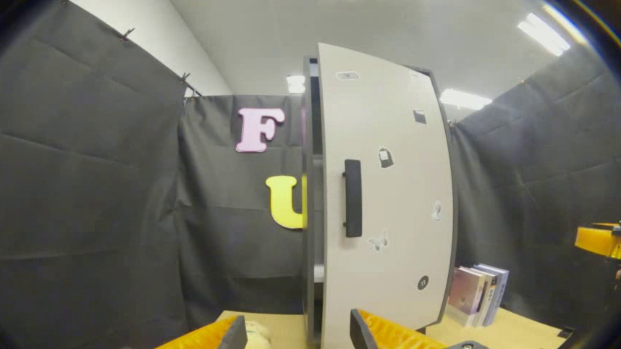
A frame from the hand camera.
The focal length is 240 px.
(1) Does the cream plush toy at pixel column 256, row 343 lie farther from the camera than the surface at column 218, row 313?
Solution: No
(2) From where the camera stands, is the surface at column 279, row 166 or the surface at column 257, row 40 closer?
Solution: The surface at column 279, row 166
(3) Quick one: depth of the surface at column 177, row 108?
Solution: 126.4 cm
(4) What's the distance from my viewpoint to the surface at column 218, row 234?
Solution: 108.4 cm
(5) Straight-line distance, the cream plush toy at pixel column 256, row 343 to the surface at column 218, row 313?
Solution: 60.3 cm
